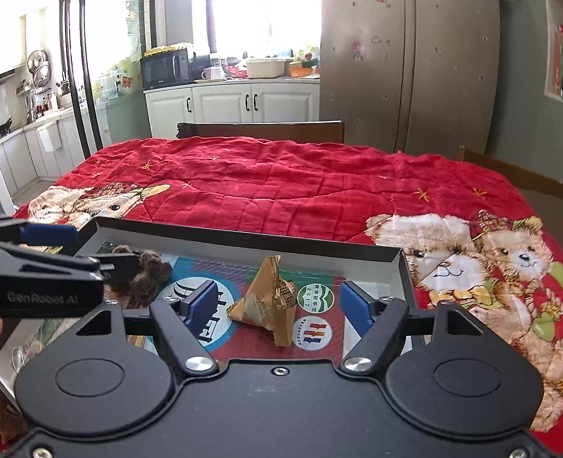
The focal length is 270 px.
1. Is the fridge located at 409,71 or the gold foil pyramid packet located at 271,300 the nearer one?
The gold foil pyramid packet.
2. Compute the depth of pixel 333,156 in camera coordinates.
45.8 cm.
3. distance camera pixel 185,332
7.0 cm.
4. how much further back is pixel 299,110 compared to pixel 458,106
57.7 cm.
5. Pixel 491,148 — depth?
108.8 cm.
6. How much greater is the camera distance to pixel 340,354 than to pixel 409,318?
8.9 cm.
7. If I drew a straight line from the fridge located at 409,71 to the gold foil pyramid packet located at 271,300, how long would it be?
128.3 cm.
